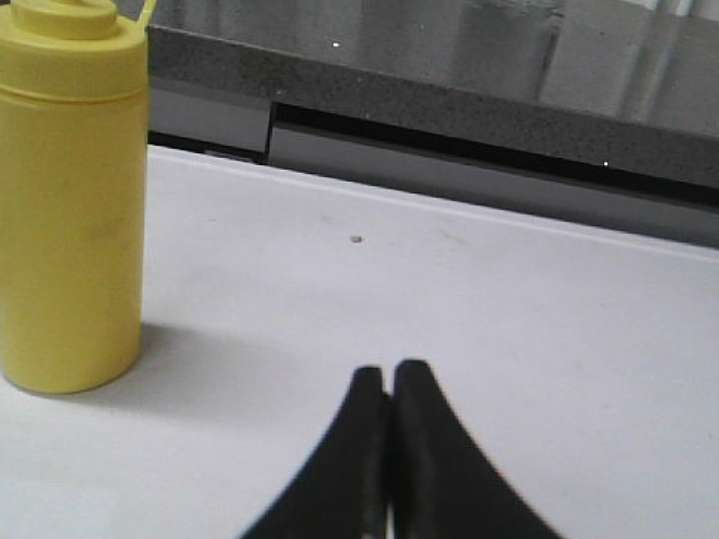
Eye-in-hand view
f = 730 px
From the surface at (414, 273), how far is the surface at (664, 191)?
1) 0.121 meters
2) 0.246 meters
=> 2
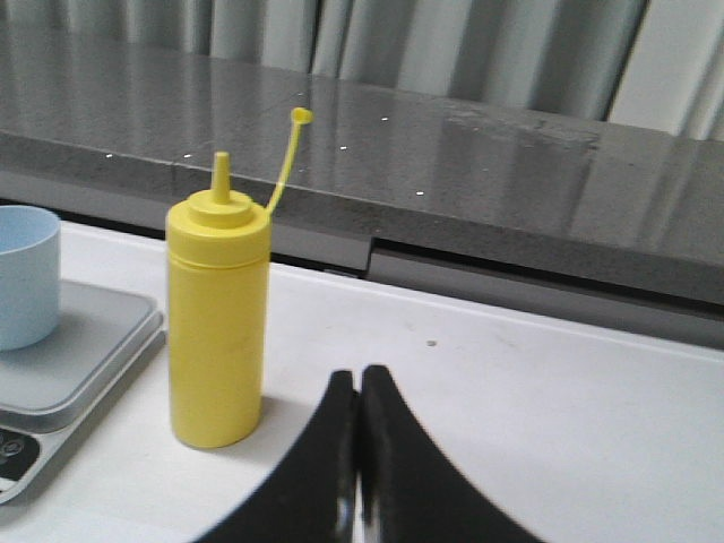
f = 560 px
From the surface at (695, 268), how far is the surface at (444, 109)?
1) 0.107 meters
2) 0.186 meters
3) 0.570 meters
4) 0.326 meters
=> 3
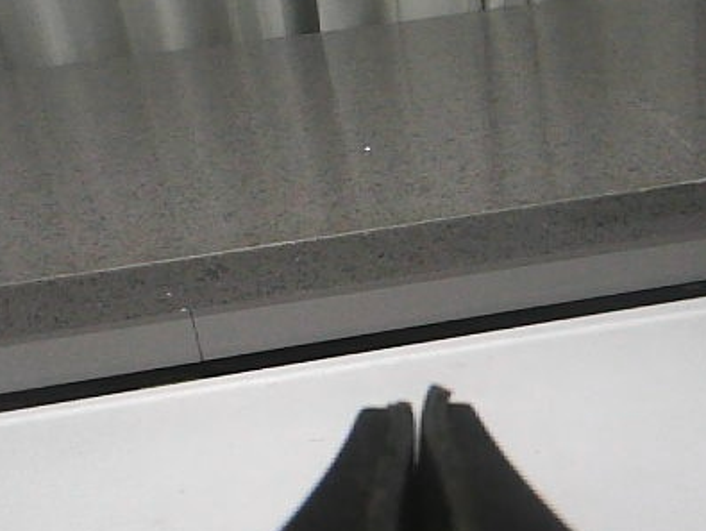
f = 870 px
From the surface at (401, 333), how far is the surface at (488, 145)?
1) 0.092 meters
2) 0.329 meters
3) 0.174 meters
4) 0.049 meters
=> 3
